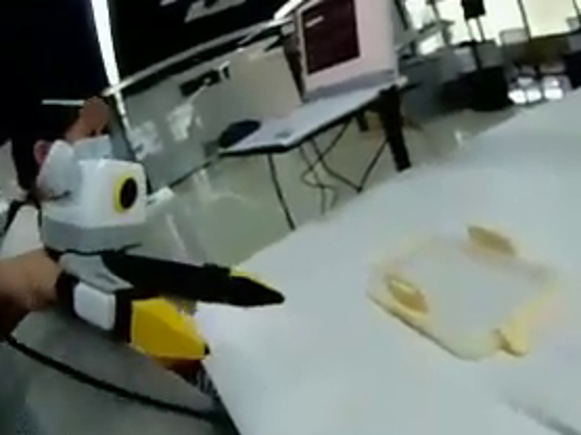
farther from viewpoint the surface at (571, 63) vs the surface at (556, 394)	The surface at (571, 63).
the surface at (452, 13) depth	16.1 feet.
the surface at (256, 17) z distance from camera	18.5 feet.
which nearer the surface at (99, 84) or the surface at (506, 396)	The surface at (506, 396).
